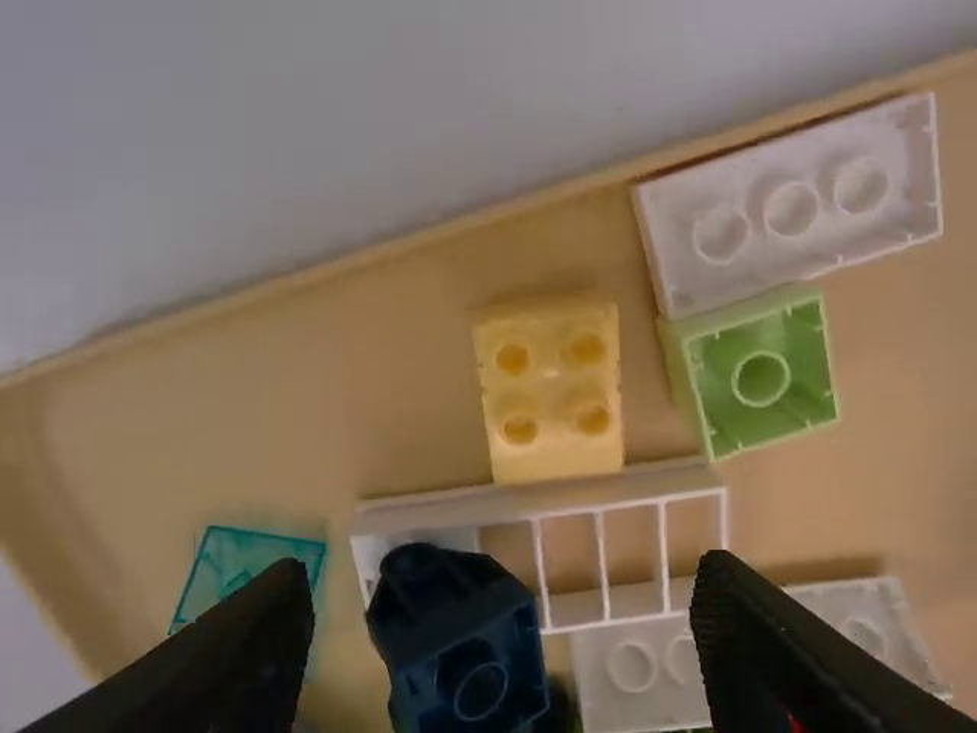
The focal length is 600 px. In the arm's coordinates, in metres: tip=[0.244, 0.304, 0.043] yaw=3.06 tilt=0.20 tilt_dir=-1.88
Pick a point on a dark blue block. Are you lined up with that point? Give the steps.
Dark blue block: pixel (466, 642)
Where the gripper would land: (493, 461)
Offset right in the image: about -0.006 m
Offset up in the image: about -0.032 m
Image right, in the arm's axes = (cos(yaw), sin(yaw)) = (cos(3.06), sin(3.06)) = (-0.997, 0.082)
Image up, in the arm's axes = (-sin(yaw), cos(yaw)) = (-0.082, -0.997)
Move = offset right * image right + offset up * image up = -0.006 * (-0.997, 0.082) + (-0.032) * (-0.082, -0.997) = (0.009, 0.031) m
Goal = tip + move = (0.244, 0.304) + (0.009, 0.031) = (0.253, 0.335) m
Length of the move = sqrt(0.009^2 + 0.031^2) = 0.032 m
Lined up (within 0.02 m)? 0.032 >= 0.02, so no
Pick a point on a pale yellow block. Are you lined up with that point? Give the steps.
Pale yellow block: pixel (553, 390)
Where the gripper would land: (493, 461)
Offset right in the image: about 0.014 m
Offset up in the image: about 0.018 m
Image right, in the arm's axes = (cos(yaw), sin(yaw)) = (cos(3.06), sin(3.06)) = (-0.997, 0.082)
Image up, in the arm's axes = (-sin(yaw), cos(yaw)) = (-0.082, -0.997)
Move = offset right * image right + offset up * image up = 0.014 * (-0.997, 0.082) + 0.018 * (-0.082, -0.997) = (-0.015, -0.017) m
Goal = tip + move = (0.244, 0.304) + (-0.015, -0.017) = (0.229, 0.287) m
Length of the move = sqrt((-0.015)^2 + (-0.017)^2) = 0.023 m
Lined up (within 0.02 m)? 0.023 >= 0.02, so no
